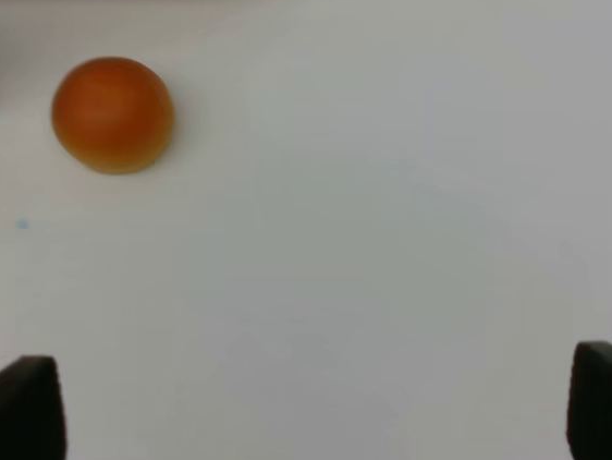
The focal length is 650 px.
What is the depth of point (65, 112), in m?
0.35
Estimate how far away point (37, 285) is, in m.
0.35
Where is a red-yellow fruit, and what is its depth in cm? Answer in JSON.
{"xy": [112, 112], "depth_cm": 34.6}
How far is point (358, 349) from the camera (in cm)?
34.8
